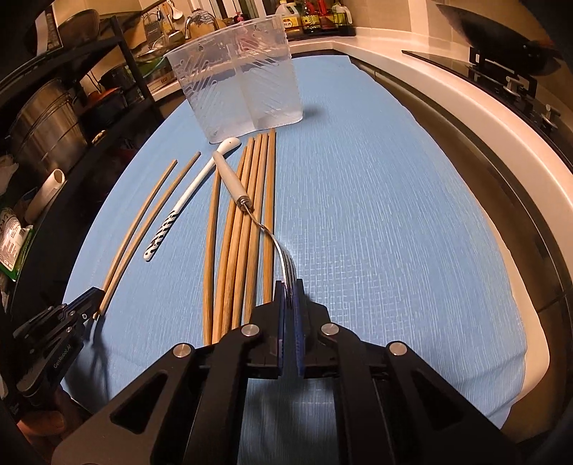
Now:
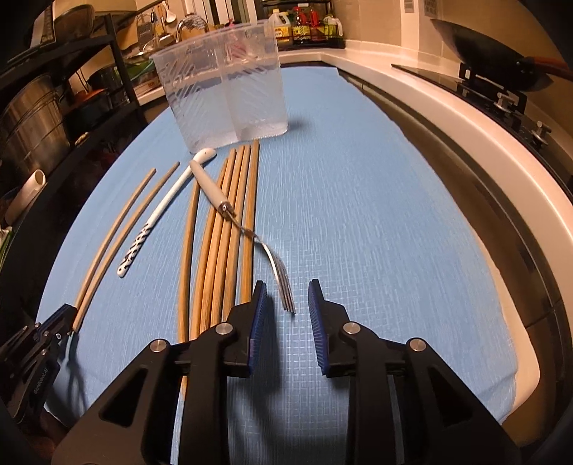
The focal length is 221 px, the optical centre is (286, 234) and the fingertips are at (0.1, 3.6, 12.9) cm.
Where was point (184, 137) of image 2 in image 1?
[203, 128]
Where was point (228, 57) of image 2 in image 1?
[240, 50]
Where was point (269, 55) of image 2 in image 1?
[279, 46]
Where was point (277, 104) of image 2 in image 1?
[291, 93]
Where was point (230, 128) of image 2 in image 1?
[247, 118]
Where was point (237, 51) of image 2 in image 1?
[248, 44]
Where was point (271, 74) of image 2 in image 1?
[283, 65]
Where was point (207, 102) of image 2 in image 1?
[223, 94]
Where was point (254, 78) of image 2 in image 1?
[266, 69]
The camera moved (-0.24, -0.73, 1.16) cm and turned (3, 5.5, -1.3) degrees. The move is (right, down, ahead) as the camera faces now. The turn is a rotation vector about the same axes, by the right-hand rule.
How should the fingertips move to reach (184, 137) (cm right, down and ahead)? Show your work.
Match in image 1: (203, 128)
Lens distortion: too large to triangulate
Depth by eye ≈ 25.4 cm
Right of the camera ≈ -13.7 cm
Down from the camera ≈ -13.1 cm
From the fingertips = (right, down, depth) - fingertips = (-13.7, -13.1, 25.4) - (0.1, 3.6, 12.9) = (-13.8, -16.7, 12.5) cm
Between the fingers? no
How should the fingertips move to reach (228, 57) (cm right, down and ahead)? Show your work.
Match in image 1: (240, 50)
Lens distortion: too large to triangulate
Depth by eye ≈ 18.1 cm
Right of the camera ≈ -6.5 cm
Down from the camera ≈ -19.8 cm
From the fingertips = (right, down, depth) - fingertips = (-6.5, -19.8, 18.1) - (0.1, 3.6, 12.9) = (-6.6, -23.4, 5.2) cm
Between the fingers? no
